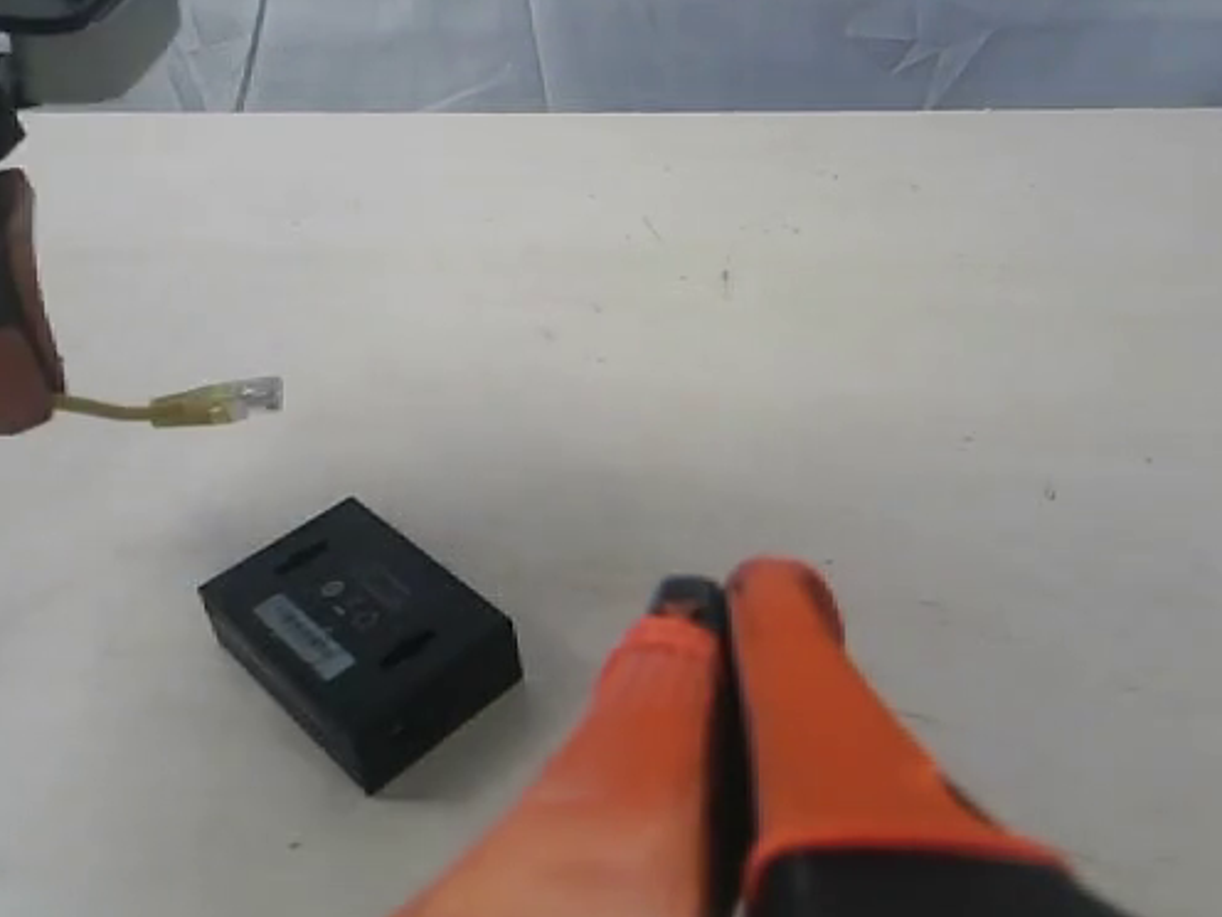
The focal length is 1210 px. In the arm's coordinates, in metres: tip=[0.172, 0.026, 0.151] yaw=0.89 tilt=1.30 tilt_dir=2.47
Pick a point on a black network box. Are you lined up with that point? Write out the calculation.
Black network box: at (365, 639)
Spot straight below the gripper: below the picture
Offset right in the picture ≈ -0.101 m
Offset up in the picture ≈ 0.150 m
Picture right, in the arm's axes = (cos(yaw), sin(yaw)) = (cos(0.89), sin(0.89)) = (0.629, 0.777)
Picture up, in the arm's axes = (-sin(yaw), cos(yaw)) = (-0.777, 0.629)
Move = offset right × picture right + offset up × picture up = -0.101 × (0.629, 0.777) + 0.150 × (-0.777, 0.629) = (-0.180, 0.016) m
New position = tip + move = (0.172, 0.026) + (-0.180, 0.016) = (-0.008, 0.042) m
Distance to move = √((-0.180)² + 0.016²) = 0.181 m
Lined up (within 0.02 m)? 0.181 ≥ 0.02, so no
